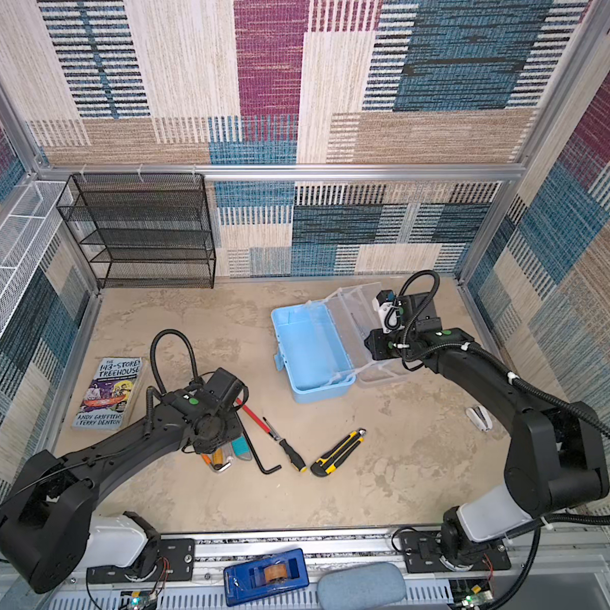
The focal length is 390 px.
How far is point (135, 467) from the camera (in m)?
0.516
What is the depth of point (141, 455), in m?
0.516
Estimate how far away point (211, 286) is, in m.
1.106
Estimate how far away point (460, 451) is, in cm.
88.3
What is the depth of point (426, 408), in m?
0.956
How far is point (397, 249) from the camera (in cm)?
120.1
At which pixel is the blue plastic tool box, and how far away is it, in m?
(313, 353), 1.048 m
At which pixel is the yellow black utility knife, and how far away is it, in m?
(327, 462), 0.857 m
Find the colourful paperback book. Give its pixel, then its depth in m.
(107, 403), 0.941 m
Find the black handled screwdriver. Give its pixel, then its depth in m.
(297, 460), 0.852 m
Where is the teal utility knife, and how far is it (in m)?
(241, 449), 0.886 m
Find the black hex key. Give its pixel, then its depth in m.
(265, 470), 0.856 m
